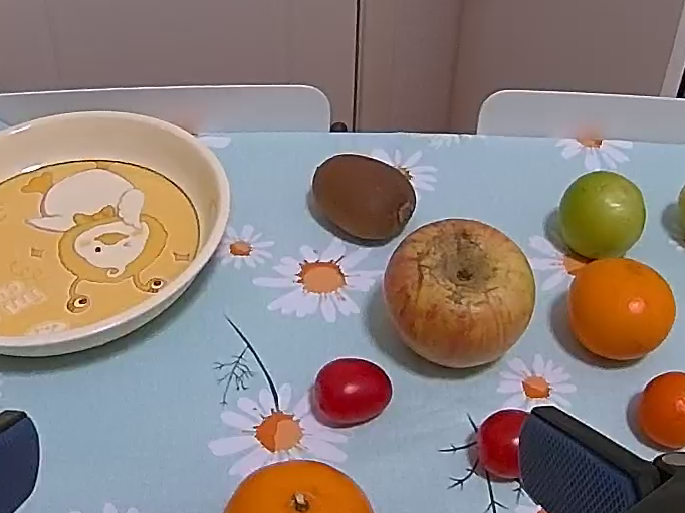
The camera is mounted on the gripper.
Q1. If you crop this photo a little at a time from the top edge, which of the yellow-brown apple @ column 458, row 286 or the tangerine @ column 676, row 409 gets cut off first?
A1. the yellow-brown apple

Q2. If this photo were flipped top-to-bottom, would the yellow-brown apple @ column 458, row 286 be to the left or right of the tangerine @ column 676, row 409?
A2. left

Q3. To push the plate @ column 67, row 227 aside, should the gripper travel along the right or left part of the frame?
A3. left

